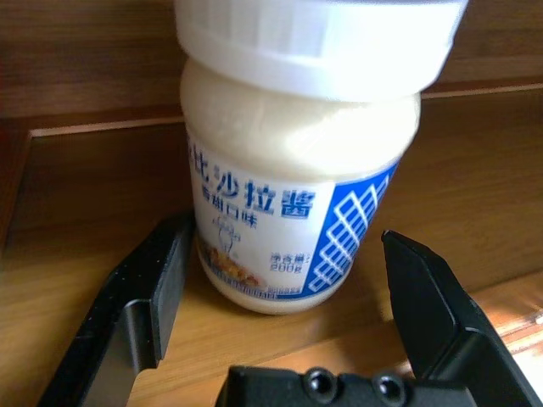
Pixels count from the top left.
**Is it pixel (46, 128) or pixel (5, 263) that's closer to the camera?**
Pixel (5, 263) is the nearer one.

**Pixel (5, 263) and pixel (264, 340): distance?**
I'd say 94 millimeters.

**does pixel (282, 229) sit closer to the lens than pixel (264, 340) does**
yes

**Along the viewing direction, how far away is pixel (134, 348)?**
It's 74 millimeters away.

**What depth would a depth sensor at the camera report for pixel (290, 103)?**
That's 62 millimeters.

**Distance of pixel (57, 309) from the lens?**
It's about 106 millimeters away.

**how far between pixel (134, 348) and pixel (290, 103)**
~62 millimeters

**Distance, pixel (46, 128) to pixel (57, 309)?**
Close to 101 millimeters.

